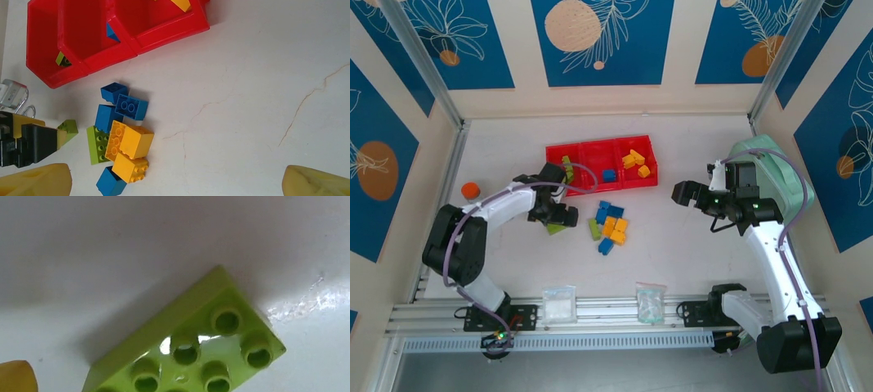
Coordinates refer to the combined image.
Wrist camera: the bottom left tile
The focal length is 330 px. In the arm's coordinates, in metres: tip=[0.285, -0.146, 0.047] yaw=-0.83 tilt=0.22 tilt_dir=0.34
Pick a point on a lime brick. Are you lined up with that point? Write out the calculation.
Lime brick: pixel (185, 372)
Spot straight below the gripper: (192, 361)
Gap right in the picture: about -0.002 m
Gap up in the picture: about -0.005 m
Picture right, in the arm's axes = (cos(yaw), sin(yaw)) = (cos(-0.83), sin(-0.83)) = (0.675, -0.738)
Picture up, in the arm's axes = (-sin(yaw), cos(yaw)) = (0.738, 0.675)
Move = gap right * picture right + gap up * picture up = -0.002 * (0.675, -0.738) + (-0.005) * (0.738, 0.675) = (-0.005, -0.002) m
New position = tip + move = (0.285, -0.146) + (-0.005, -0.002) = (0.280, -0.148) m
Distance to move = sqrt((-0.005)^2 + (-0.002)^2) = 0.005 m
Lined up (within 0.02 m)? 0.005 < 0.02, so yes
